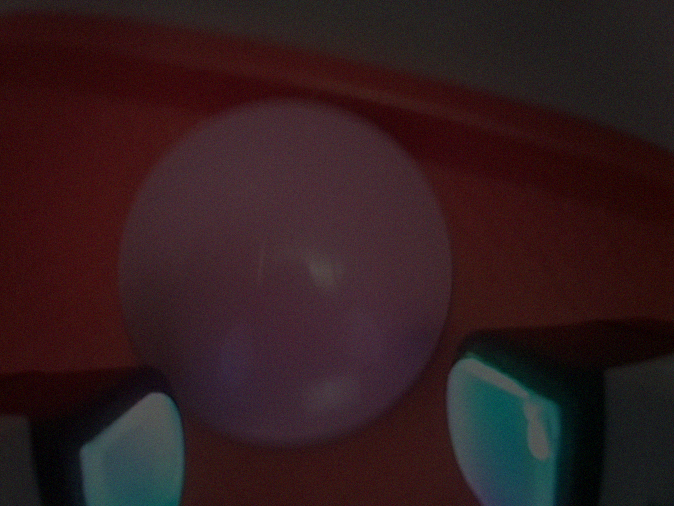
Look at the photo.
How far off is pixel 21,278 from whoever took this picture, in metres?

0.098

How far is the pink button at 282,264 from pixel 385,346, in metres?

0.026

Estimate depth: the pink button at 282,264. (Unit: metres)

0.073

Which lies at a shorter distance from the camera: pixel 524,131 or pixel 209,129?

pixel 209,129

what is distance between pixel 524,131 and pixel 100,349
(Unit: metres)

0.135

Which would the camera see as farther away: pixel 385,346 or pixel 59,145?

pixel 59,145

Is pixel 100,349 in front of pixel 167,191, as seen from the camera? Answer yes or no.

No.

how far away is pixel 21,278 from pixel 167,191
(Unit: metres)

0.066

